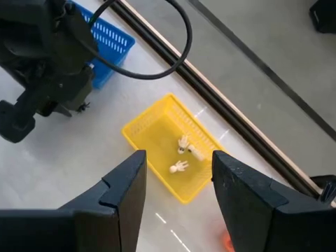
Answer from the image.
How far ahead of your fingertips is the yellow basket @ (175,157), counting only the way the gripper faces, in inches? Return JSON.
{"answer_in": 10.6}
